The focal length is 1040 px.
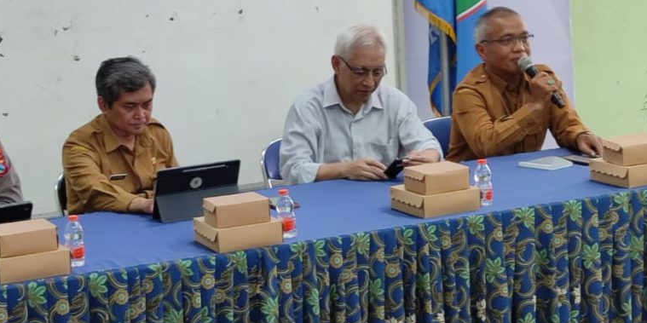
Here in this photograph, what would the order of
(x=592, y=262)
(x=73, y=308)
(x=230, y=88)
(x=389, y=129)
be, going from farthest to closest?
(x=230, y=88) → (x=389, y=129) → (x=592, y=262) → (x=73, y=308)

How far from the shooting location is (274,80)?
15.9 feet

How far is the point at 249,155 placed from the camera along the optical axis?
4.81 m

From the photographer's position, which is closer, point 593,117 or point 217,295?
point 217,295

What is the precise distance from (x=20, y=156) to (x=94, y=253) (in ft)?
6.05

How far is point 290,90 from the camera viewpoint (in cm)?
488

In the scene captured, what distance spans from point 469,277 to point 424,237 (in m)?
0.18

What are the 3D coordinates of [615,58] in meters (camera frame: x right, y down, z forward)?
(1.68, -0.60, 6.13)

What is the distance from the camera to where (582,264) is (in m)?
3.03

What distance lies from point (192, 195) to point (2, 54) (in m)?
1.57

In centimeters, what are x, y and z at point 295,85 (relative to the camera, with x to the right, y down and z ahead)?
(-13, -36, 489)

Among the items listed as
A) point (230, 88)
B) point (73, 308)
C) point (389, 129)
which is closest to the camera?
point (73, 308)

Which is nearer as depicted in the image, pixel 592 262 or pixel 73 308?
pixel 73 308

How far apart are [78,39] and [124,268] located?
2.11m

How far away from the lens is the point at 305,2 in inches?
191

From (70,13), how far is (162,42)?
1.40 feet

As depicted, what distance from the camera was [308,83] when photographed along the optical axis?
492cm

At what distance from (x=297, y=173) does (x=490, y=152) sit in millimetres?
750

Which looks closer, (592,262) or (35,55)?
(592,262)

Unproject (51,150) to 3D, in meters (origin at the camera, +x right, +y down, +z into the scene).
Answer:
(-1.17, -0.05, 4.40)

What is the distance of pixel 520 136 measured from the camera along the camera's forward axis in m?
3.94

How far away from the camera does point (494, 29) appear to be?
394cm

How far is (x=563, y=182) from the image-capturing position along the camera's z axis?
3.30 meters
